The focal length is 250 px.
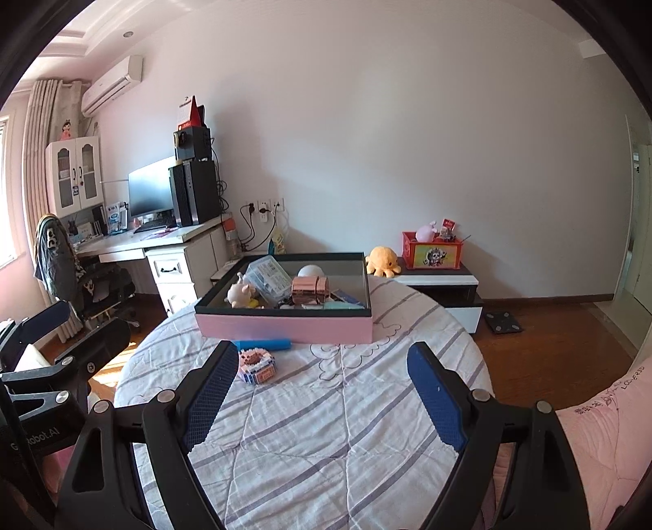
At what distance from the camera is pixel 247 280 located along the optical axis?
464mm

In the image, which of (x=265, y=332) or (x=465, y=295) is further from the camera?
(x=465, y=295)

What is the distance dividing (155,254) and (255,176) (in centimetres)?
74.8

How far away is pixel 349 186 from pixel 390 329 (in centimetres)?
118.5

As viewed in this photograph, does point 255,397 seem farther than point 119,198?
No

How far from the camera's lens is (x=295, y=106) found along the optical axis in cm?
122.0

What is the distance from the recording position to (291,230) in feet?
5.034

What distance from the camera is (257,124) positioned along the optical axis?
1.284m

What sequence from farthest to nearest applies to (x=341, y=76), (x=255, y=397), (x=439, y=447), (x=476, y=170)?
1. (x=476, y=170)
2. (x=341, y=76)
3. (x=255, y=397)
4. (x=439, y=447)

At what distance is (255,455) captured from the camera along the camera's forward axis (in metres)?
0.195

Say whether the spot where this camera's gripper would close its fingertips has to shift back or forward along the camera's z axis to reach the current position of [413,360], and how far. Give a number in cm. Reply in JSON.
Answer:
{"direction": "back", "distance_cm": 2.5}

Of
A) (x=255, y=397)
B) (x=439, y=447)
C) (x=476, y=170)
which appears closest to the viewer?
(x=439, y=447)

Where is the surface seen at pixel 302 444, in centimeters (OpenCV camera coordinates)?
(-1.9, 16.2, 20.8)

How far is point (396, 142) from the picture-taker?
1.241 metres

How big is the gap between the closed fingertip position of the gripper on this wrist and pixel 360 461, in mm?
148

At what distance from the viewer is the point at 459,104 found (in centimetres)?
106.9

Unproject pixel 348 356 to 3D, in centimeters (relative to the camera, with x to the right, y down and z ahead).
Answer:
(3.7, 10.5, 32.7)

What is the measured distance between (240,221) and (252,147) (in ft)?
1.593

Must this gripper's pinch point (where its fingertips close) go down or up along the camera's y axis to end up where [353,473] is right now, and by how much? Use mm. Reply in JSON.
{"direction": "down", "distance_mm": 137}

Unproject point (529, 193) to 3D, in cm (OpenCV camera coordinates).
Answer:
(141.1, -58.5, 119.1)

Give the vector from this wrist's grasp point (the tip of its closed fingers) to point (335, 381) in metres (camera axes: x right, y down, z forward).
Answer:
(0.017, 0.088, 0.159)

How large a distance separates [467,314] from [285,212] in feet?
3.983

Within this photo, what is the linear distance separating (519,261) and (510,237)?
21.5cm

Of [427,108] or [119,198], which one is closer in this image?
[427,108]

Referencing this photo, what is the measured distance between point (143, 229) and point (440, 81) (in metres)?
2.190

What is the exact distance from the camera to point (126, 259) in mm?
1151

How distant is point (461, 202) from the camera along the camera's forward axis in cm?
131.7
